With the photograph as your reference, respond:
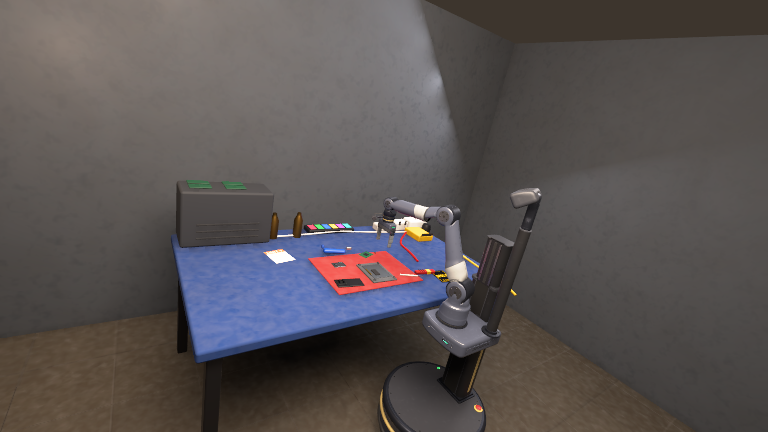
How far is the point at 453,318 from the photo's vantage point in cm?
162.7

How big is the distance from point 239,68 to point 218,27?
0.244m

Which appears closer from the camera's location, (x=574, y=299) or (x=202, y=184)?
(x=202, y=184)

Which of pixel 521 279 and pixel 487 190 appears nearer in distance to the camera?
pixel 521 279

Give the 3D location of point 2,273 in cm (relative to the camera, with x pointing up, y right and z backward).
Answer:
(-32.4, -214.6, -191.2)

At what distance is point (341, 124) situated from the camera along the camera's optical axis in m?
2.742

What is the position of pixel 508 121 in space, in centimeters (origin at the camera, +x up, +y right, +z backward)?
(99.4, 131.0, -357.7)

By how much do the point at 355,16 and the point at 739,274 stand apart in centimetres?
314.8

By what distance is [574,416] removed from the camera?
2317 mm

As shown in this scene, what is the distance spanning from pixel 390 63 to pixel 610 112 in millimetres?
1861

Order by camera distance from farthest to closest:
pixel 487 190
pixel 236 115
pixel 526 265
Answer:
pixel 487 190 → pixel 526 265 → pixel 236 115

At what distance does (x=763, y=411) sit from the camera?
2146 mm

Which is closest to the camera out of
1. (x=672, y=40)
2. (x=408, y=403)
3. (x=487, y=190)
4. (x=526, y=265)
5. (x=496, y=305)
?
(x=496, y=305)

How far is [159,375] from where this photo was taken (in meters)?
1.984

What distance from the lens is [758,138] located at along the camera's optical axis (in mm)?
2143

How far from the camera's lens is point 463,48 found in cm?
315.4

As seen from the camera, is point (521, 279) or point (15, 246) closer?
point (15, 246)

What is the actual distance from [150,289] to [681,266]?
3.789 meters

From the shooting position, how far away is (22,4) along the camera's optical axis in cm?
161.0

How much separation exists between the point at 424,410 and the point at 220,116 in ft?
7.118

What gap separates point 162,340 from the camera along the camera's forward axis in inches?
88.12

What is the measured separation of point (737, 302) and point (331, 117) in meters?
3.077

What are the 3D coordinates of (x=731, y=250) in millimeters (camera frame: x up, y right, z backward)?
(-228, 2300, -2249)
